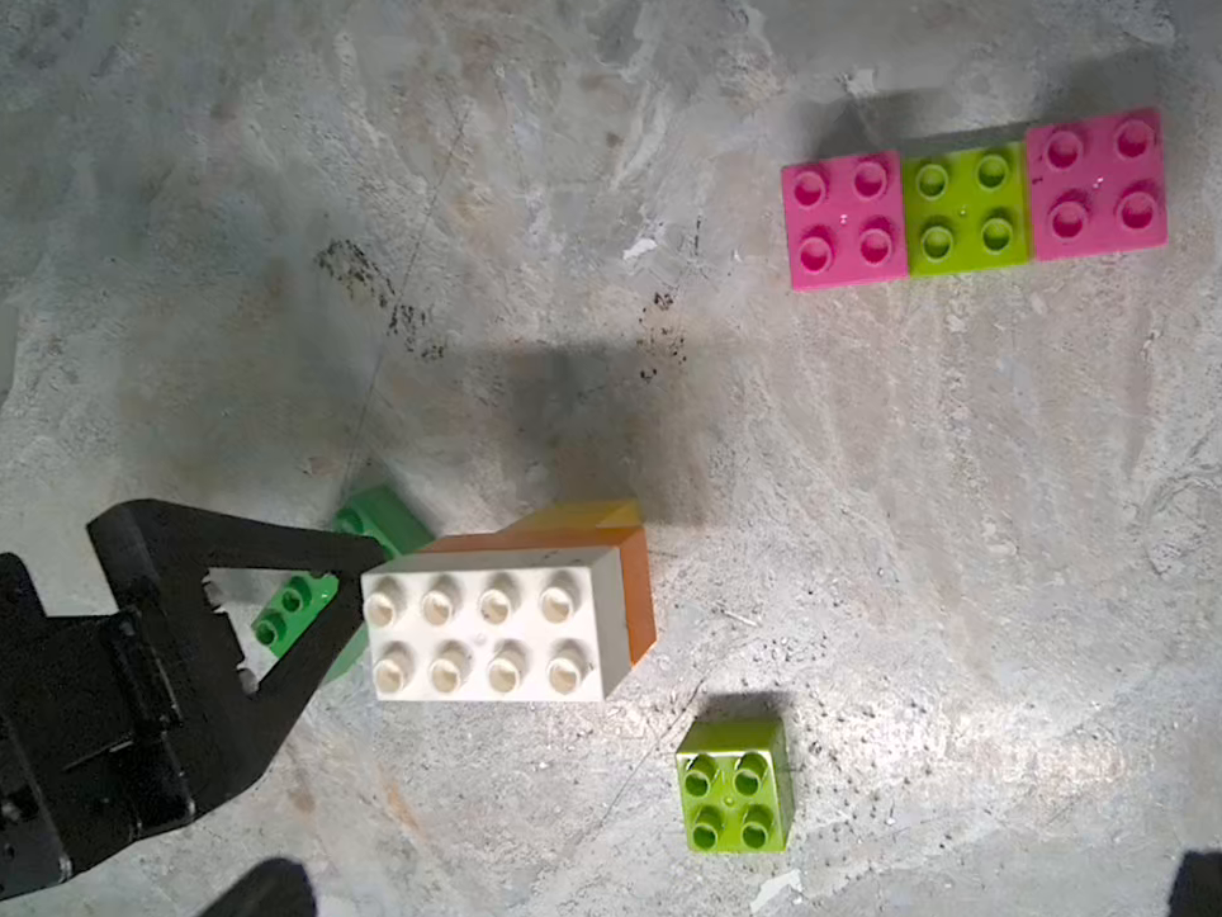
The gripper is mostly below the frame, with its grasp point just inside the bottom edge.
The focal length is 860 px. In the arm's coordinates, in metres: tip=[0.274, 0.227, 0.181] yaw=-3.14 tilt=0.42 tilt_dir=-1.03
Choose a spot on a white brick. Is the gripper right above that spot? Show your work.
White brick: pixel (500, 638)
Going straight down, the gripper lands at: (862, 531)
Offset right in the image ≈ -0.082 m
Offset up in the image ≈ -0.013 m
Image right, in the arm's axes = (cos(yaw), sin(yaw)) = (cos(-3.14), sin(-3.14)) = (-1.000, -0.002)
Image up, in the arm's axes = (-sin(yaw), cos(yaw)) = (0.002, -1.000)
Move = offset right * image right + offset up * image up = -0.082 * (-1.000, -0.002) + (-0.013) * (0.002, -1.000) = (0.082, 0.013) m
Target = tip + move = (0.274, 0.227) + (0.082, 0.013) = (0.356, 0.240) m
Distance to move = sqrt(0.082^2 + 0.013^2) = 0.083 m
Lined up (within 0.02 m)? 0.083 >= 0.02, so no
